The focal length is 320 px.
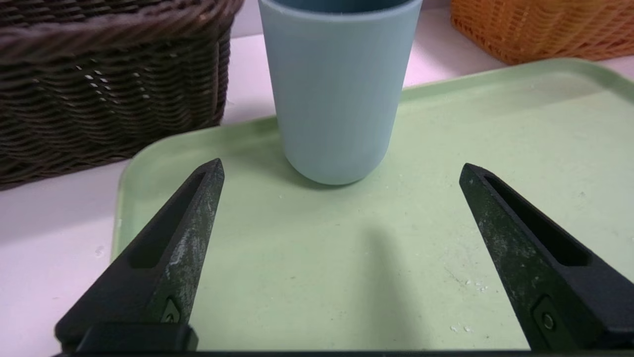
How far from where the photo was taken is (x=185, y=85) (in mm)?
177

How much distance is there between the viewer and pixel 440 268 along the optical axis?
160mm

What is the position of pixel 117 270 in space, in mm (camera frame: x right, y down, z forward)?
(-46, 21, 73)

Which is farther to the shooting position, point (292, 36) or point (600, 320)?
point (292, 36)

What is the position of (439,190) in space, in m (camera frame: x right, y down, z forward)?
(0.075, 0.006, 0.194)

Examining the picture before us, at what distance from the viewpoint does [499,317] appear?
0.143 m

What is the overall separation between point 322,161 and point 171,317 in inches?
4.52

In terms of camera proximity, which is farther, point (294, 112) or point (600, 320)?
point (294, 112)

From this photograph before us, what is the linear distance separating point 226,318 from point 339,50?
124mm

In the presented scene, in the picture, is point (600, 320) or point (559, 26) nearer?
point (600, 320)

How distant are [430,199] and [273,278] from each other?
102 mm

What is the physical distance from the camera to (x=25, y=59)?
0.125 m

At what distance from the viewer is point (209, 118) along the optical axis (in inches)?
8.46

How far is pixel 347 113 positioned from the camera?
147mm

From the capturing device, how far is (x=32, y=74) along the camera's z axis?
13.7 cm

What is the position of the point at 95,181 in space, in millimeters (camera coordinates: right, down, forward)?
(-142, 1, 203)

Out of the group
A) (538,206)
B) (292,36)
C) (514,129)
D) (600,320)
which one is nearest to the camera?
(600,320)

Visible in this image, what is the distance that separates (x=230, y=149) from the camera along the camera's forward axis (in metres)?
0.216

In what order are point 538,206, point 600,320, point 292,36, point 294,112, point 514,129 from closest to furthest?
point 600,320
point 292,36
point 294,112
point 538,206
point 514,129

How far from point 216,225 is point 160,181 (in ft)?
0.168

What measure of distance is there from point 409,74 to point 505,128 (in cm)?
10.0

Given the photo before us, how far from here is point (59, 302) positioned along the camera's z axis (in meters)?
0.151

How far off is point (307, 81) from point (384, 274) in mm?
99
